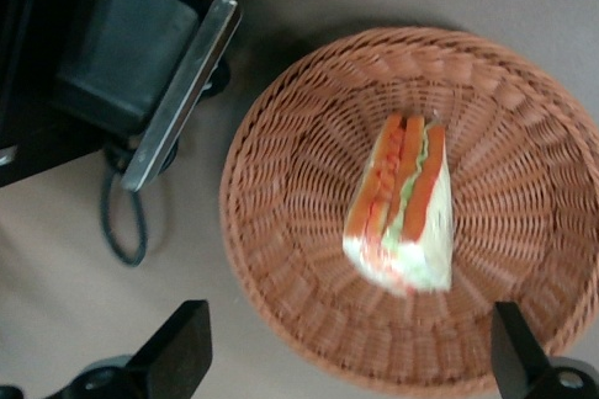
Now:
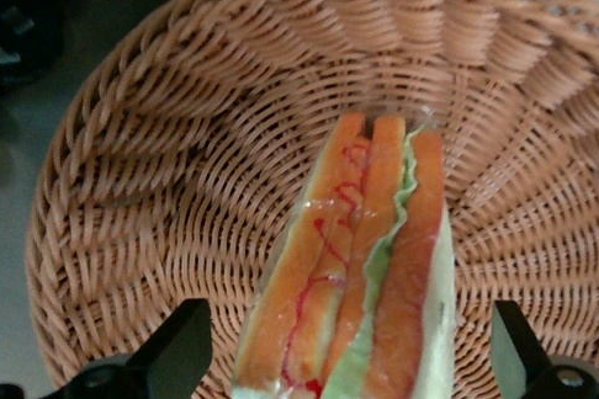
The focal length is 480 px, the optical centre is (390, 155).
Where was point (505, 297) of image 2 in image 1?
[487, 223]
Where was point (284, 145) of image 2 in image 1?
[356, 133]
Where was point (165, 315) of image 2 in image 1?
[285, 233]
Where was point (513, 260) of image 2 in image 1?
[490, 200]
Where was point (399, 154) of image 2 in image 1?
[420, 138]
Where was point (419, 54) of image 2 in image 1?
[433, 79]
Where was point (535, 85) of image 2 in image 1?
[500, 98]
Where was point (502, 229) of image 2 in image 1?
[483, 181]
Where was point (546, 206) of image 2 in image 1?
[510, 167]
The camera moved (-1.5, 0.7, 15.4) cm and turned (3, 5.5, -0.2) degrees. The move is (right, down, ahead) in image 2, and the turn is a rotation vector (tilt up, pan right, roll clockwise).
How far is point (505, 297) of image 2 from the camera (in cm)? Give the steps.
Match in image 1: (487, 223)
Lens distortion: small
Corrected for the turn = (487, 223) rotated by (-3, -5.5, 0.2) degrees = (440, 248)
Shift in x = 440 - 505 = -65 px
Pixels from centre = 440 - 390 = 50 px
Depth = (focal length * move right - pixels from centre * move ahead) / shift = (480 * (-1.5) - 50 * 15.4) / (-65) = (-720 - 770) / (-65) = -1490 / (-65) = 22.9 cm
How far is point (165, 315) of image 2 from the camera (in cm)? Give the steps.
Match in image 1: (285, 233)
Lens distortion: small
Corrected for the turn = (285, 233) rotated by (-3, -5.5, 0.2) degrees = (234, 261)
Shift in x = 234 - 165 = 69 px
Pixels from centre = 234 - 390 = -156 px
Depth = (focal length * move right - pixels from centre * move ahead) / shift = (480 * (-1.5) - (-156) * 15.4) / 69 = (-720 - (-2402.4)) / 69 = 1682.4 / 69 = 24.4 cm
